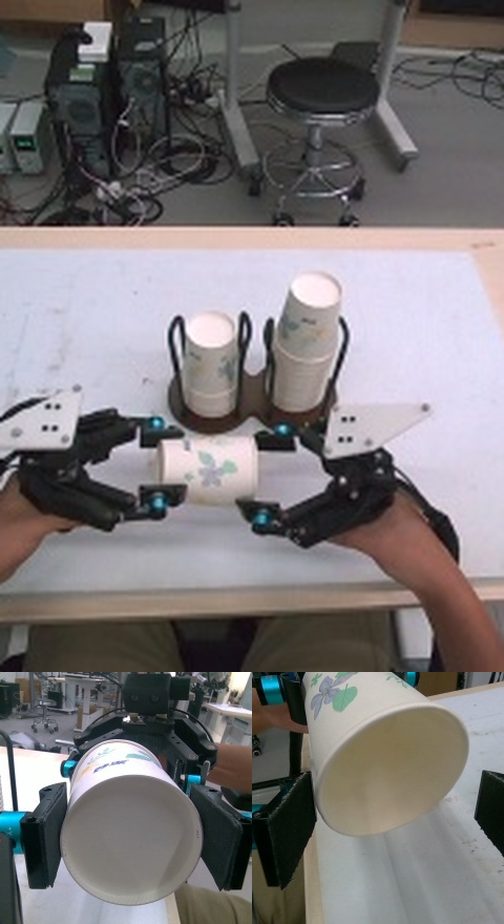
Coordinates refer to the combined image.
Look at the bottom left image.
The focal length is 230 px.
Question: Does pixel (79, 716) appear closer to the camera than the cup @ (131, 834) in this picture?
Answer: nope

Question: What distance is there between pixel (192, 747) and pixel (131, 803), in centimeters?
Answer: approx 14.0 centimeters

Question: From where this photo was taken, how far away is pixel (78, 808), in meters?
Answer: Maybe 0.083 meters.

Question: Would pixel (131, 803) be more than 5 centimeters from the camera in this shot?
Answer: yep

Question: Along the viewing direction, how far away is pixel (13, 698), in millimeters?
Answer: The camera is 3543 millimeters from pixel (13, 698).

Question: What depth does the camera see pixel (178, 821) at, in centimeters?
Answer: About 8.7 centimeters.

